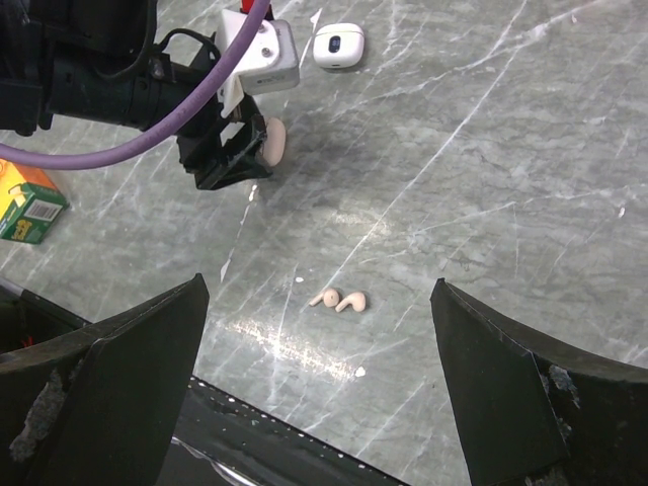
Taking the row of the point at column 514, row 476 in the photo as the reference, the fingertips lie above it.
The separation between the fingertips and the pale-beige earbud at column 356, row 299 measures 9 inches.
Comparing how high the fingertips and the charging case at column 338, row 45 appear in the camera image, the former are lower.
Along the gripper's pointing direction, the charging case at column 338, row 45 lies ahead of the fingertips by 13 inches.
